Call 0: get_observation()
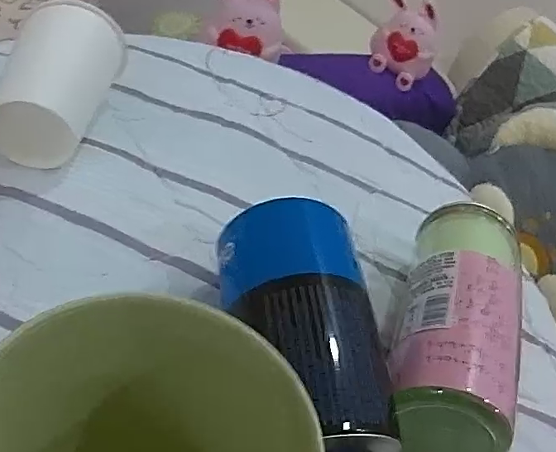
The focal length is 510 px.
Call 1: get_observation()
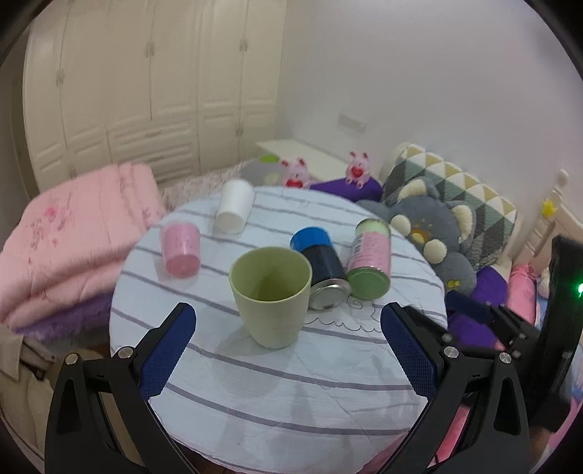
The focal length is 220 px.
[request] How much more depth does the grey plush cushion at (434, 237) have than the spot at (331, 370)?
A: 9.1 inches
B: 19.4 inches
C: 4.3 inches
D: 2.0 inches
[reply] B
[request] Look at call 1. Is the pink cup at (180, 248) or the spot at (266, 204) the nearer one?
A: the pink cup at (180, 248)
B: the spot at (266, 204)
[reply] A
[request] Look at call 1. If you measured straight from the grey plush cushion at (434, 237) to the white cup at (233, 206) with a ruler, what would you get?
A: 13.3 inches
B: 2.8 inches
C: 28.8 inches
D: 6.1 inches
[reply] C
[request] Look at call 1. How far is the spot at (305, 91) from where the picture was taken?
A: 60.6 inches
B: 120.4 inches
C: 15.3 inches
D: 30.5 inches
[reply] A
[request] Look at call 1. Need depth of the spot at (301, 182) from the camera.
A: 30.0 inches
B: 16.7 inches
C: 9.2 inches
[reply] A
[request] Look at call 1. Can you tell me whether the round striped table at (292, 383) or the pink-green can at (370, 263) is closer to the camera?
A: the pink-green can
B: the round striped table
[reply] B
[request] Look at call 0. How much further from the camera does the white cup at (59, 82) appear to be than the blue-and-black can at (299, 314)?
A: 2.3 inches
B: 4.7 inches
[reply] A
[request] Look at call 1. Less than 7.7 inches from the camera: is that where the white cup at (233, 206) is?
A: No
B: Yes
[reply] A
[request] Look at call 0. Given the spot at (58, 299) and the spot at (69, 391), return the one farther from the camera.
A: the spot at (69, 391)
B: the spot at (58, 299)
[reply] B
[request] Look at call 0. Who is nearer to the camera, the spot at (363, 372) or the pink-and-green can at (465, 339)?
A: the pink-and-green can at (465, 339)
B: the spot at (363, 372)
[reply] B
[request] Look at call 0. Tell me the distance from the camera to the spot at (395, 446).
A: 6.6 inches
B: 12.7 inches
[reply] A
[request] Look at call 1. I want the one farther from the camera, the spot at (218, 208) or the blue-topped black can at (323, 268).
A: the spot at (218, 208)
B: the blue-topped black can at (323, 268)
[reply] A
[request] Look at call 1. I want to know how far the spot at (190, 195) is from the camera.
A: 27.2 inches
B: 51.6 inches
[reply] B
